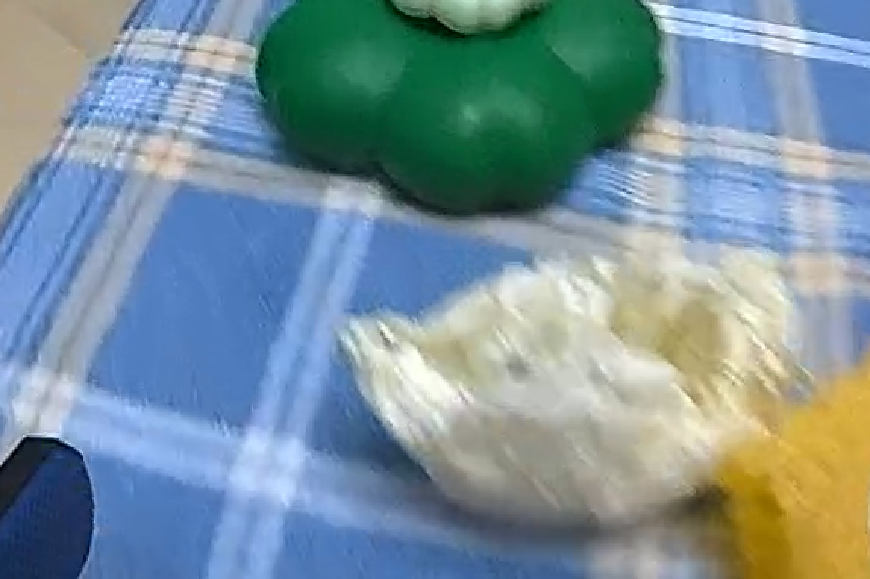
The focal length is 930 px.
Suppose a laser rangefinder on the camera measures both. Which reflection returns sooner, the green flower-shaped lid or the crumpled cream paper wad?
The crumpled cream paper wad
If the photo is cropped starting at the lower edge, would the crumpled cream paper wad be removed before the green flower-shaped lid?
Yes
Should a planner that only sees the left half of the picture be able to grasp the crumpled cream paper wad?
No
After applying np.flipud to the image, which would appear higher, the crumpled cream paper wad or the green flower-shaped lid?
The crumpled cream paper wad
